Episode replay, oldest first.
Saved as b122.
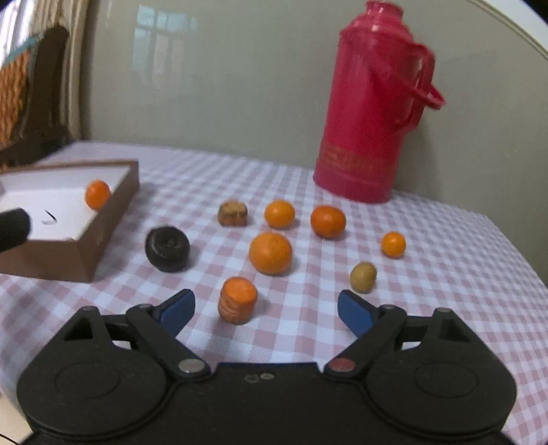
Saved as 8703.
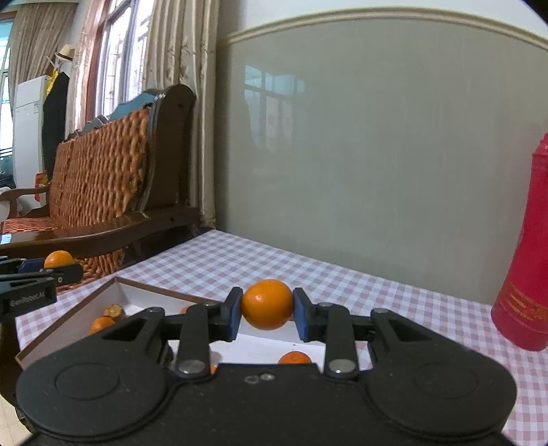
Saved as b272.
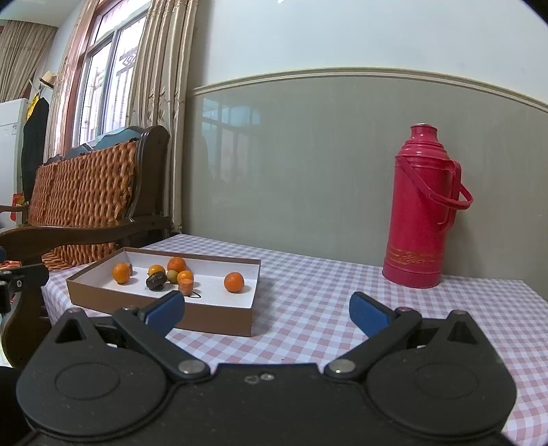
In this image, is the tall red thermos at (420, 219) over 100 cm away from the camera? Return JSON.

{"estimate": false}

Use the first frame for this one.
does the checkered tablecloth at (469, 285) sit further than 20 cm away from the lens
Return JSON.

{"estimate": true}

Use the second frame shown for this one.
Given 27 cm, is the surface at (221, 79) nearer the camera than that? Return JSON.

{"estimate": false}

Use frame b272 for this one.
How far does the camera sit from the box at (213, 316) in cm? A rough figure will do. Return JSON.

{"estimate_cm": 32}

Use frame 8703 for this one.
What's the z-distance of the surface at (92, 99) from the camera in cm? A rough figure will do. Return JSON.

{"estimate_cm": 135}

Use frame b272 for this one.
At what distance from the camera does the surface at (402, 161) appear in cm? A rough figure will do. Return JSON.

{"estimate_cm": 48}

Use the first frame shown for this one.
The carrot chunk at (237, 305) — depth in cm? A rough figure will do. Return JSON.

{"estimate_cm": 17}

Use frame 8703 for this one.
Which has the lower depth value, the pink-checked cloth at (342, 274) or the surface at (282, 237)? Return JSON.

{"estimate": "pink-checked cloth at (342, 274)"}

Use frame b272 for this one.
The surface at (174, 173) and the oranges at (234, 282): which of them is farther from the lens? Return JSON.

{"estimate": "surface at (174, 173)"}

